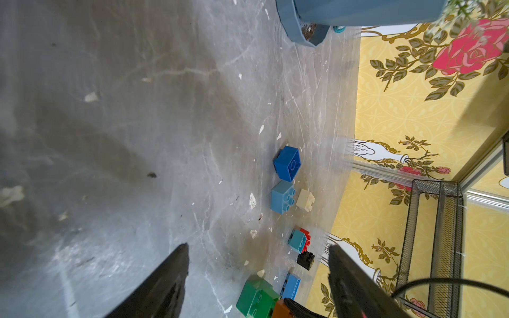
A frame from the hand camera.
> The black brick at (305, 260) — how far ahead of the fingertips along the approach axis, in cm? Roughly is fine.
around 21 cm
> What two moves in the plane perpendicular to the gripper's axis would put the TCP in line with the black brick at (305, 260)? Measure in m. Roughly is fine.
right 0.12 m, then down 0.31 m
